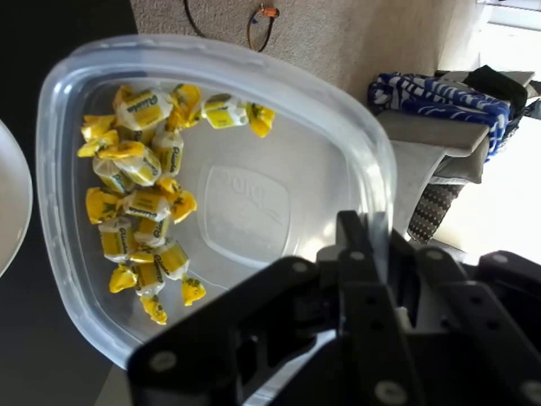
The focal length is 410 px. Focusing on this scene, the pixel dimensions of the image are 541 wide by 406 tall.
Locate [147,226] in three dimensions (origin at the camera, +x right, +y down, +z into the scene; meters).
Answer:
(-0.059, 0.012, 0.202)

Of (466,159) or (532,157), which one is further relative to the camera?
(532,157)

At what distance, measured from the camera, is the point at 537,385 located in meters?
0.069

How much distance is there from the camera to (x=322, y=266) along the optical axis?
0.413ft

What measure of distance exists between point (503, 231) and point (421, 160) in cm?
250.9

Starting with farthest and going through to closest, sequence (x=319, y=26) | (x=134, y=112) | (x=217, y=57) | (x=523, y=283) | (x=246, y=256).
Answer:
(x=319, y=26) > (x=246, y=256) > (x=134, y=112) > (x=217, y=57) > (x=523, y=283)

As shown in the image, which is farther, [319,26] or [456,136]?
[456,136]

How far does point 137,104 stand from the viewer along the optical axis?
179 millimetres

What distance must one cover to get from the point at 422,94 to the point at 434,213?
2.674 ft

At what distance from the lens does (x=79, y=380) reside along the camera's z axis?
18.47 inches

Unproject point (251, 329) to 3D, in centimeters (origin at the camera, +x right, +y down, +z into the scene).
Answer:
(-0.5, 3.1, 10.1)

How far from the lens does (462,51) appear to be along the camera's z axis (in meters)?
4.192

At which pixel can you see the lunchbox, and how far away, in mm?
[244,197], 216 mm

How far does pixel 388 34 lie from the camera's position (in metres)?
2.618

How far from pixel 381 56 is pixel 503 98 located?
0.942 m

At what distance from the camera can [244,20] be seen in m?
1.536

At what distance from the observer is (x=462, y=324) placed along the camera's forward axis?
0.086 metres

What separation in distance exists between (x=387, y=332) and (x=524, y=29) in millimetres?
4864
